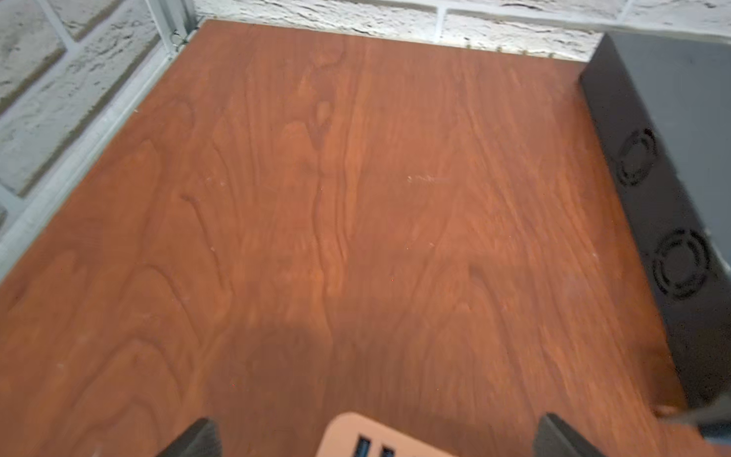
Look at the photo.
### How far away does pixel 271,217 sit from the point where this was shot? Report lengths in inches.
About 8.8 inches.

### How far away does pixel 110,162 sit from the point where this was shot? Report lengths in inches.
About 10.1 inches.

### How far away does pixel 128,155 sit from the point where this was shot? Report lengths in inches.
About 10.2 inches.

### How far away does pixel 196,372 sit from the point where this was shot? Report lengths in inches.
About 6.7 inches.

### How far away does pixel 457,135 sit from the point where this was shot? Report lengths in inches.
About 10.8 inches.

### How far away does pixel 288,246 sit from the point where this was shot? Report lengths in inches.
About 8.3 inches.

